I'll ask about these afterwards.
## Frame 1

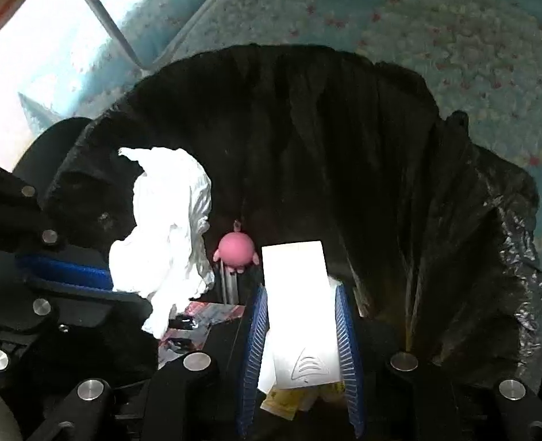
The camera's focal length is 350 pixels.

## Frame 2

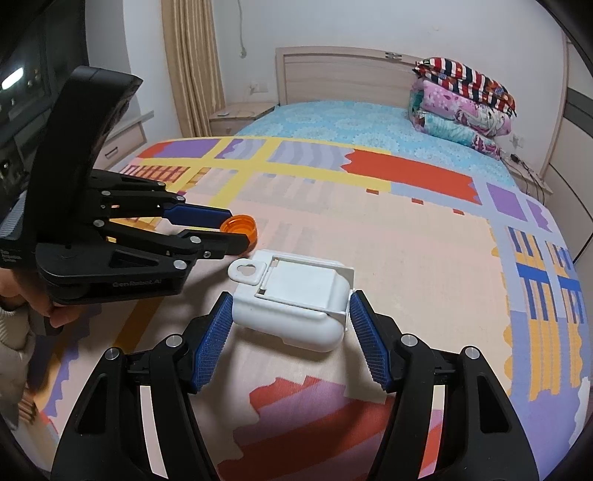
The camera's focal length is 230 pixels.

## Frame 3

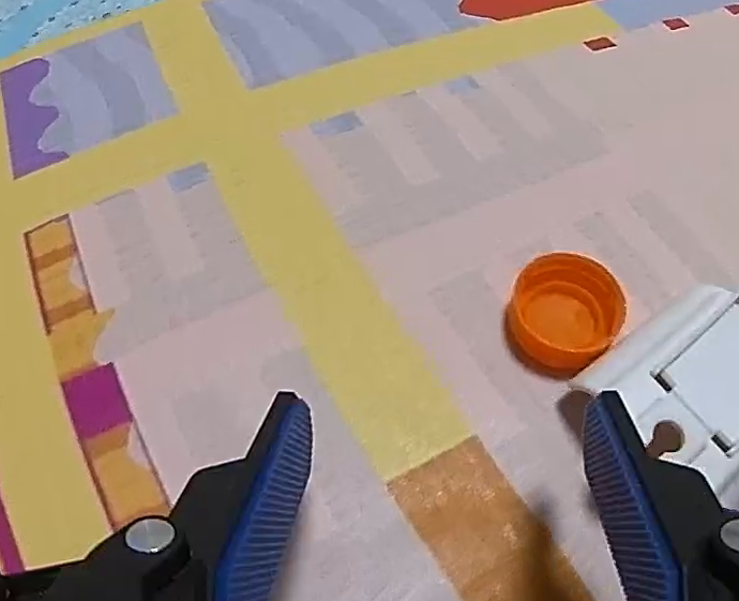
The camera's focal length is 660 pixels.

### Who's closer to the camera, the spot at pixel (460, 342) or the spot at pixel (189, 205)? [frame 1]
the spot at pixel (460, 342)

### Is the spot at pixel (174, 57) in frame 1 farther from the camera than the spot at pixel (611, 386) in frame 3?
yes

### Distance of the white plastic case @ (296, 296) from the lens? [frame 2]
11.1 cm

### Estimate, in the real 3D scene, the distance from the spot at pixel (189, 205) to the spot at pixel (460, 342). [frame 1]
11.1 cm

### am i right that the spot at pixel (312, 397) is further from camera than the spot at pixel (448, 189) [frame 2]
no

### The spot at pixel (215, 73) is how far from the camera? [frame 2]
146.6 cm

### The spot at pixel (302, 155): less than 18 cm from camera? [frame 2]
no

